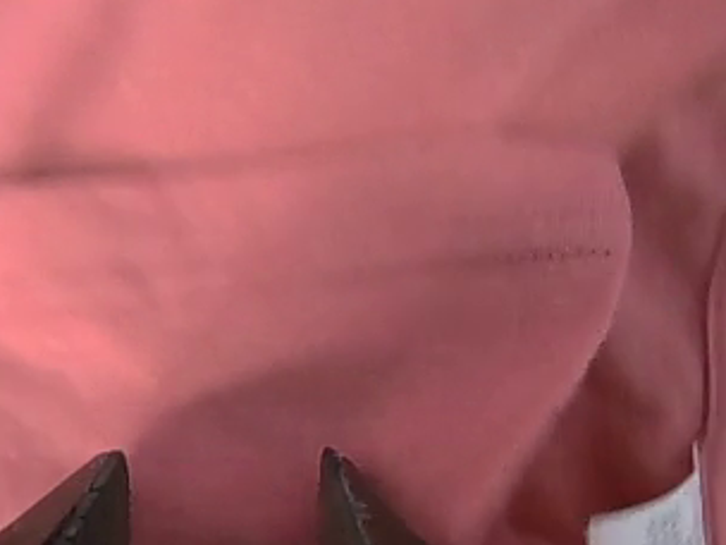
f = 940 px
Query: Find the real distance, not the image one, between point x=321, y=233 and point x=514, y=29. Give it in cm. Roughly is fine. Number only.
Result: 4
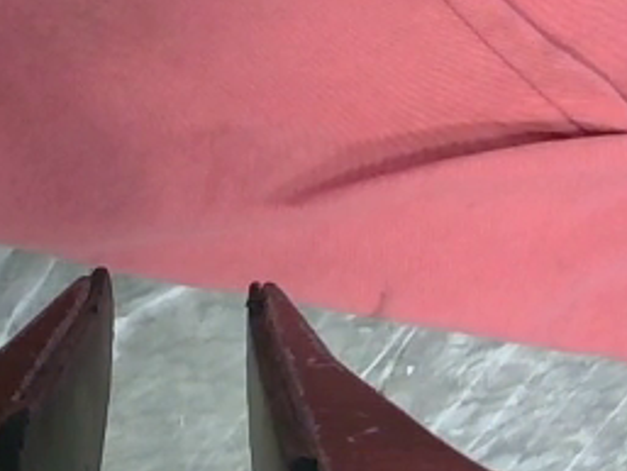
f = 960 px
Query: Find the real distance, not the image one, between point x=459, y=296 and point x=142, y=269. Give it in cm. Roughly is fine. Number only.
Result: 12
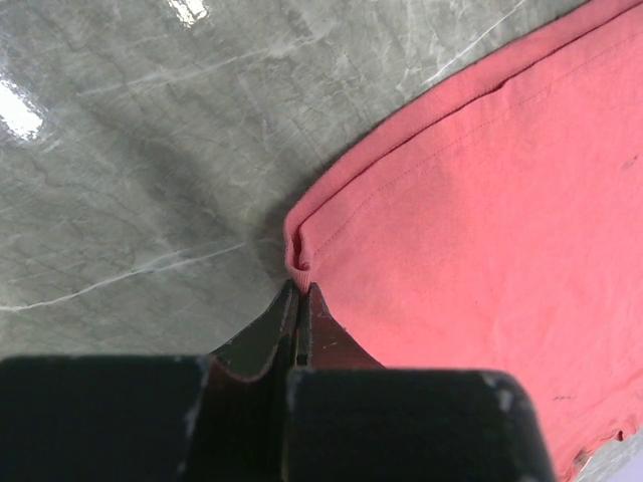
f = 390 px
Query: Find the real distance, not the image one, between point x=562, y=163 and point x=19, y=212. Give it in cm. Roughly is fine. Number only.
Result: 26
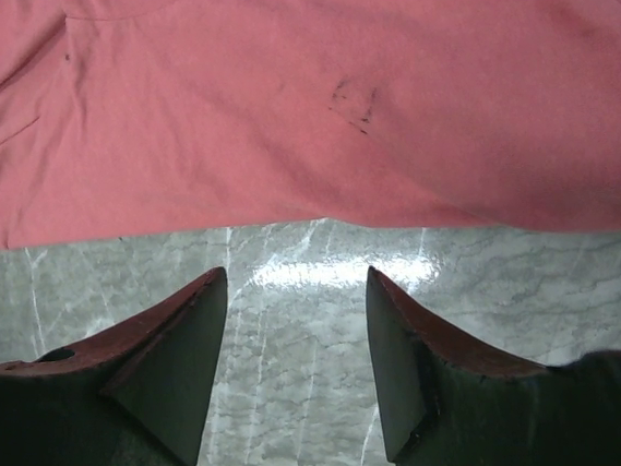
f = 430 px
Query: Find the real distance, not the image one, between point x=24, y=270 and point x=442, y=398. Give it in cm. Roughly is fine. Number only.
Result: 38
